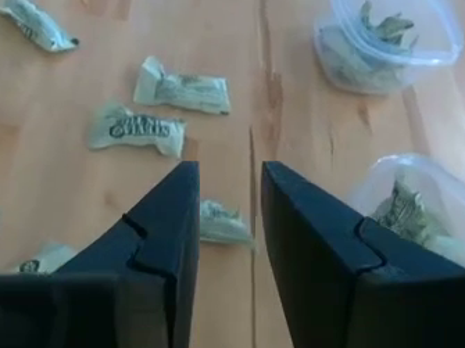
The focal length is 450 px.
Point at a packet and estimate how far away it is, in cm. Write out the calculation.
Position in the image: (121, 126)
Edge pixels: (93, 125), (183, 134)
Size in pixels = sqrt((183 - 93)^2 + (134 - 125)^2) = 90 px
True size ≈ 5.0 cm
Distance from the camera = focal length * true size / size in pixels = 450 * 5.0 / 90 = 25.0 cm
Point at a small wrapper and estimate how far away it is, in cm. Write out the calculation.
Position in the image: (195, 92)
Edge pixels: (138, 79), (226, 91)
Size in pixels = sqrt((226 - 138)^2 + (91 - 79)^2) = 89 px
True size ≈ 5.5 cm
Distance from the camera = focal length * true size / size in pixels = 450 * 5.5 / 89 = 27.8 cm
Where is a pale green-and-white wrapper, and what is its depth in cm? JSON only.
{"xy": [28, 15], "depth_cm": 27.9}
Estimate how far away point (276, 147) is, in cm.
28.0
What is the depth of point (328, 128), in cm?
29.9
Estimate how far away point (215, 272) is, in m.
0.229
